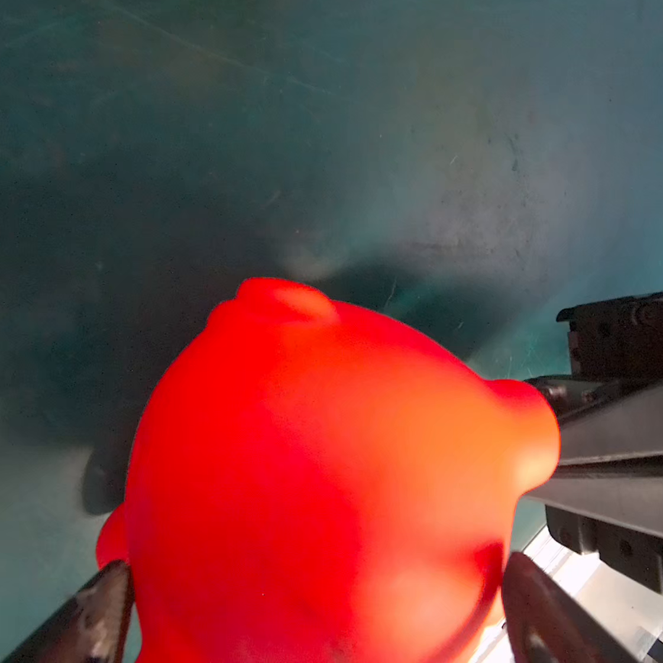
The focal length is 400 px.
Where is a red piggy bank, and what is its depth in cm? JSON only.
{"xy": [335, 466], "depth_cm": 8.0}
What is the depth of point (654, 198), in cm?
27.2
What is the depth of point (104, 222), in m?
0.12
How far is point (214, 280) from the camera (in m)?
0.14
